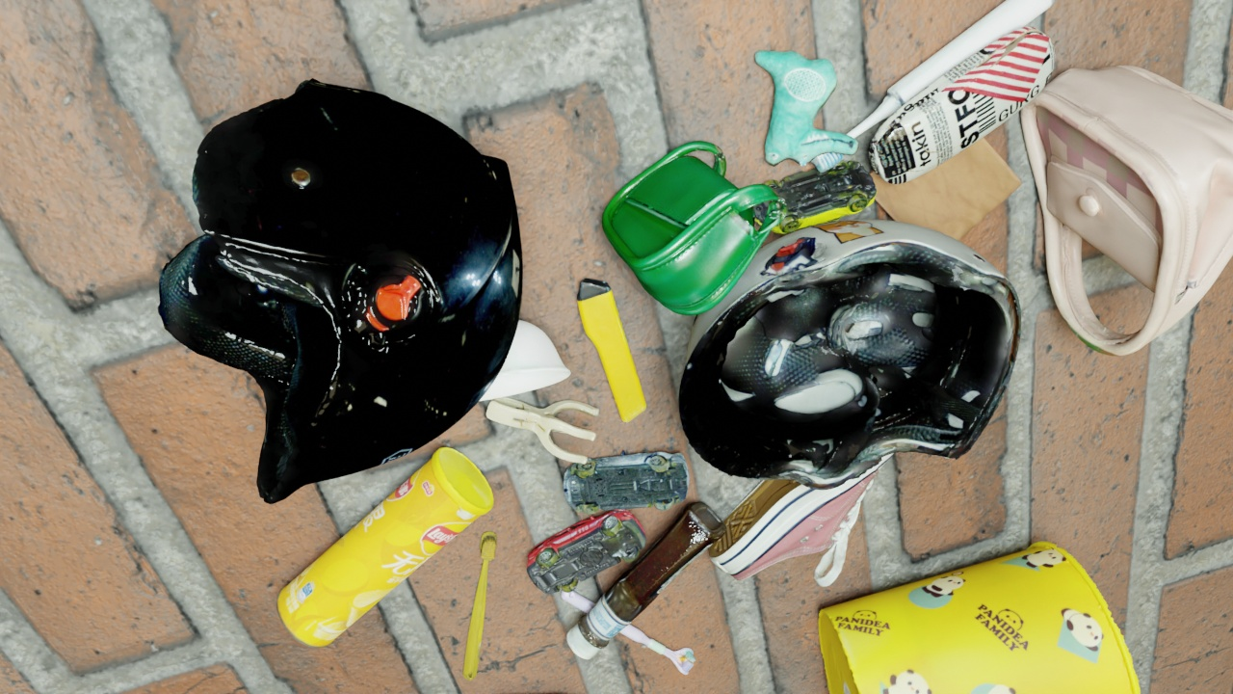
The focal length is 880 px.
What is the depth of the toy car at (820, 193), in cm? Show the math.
Edge pixels: (780, 206), (874, 181)
Actual span: about 8.1 cm
Apparent span = sqrt((874 - 780)^2 + (206 - 181)^2) = 97 px
Depth = focal length * actual span / apparent span = 880 * 8.1 / 97 = 73.5 cm
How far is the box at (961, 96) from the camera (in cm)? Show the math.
Edge pixels: (876, 171), (1050, 41)
Actual span: about 17.4 cm
Apparent span = sqrt((1050 - 876)^2 + (171 - 41)^2) = 217 px
Depth = focal length * actual span / apparent span = 880 * 17.4 / 217 = 70.6 cm
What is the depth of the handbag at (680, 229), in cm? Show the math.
Edge pixels: (766, 184), (670, 310)
Actual span: about 12.2 cm
Apparent span = sqrt((766 - 670)^2 + (310 - 184)^2) = 158 px
Depth = focal length * actual span / apparent span = 880 * 12.2 / 158 = 67.9 cm
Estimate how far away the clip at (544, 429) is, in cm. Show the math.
Edge pixels: (488, 404), (595, 439)
Actual span: about 10.0 cm
Apparent span = sqrt((595 - 488)^2 + (439 - 404)^2) = 113 px
Depth = focal length * actual span / apparent span = 880 * 10.0 / 113 = 77.9 cm
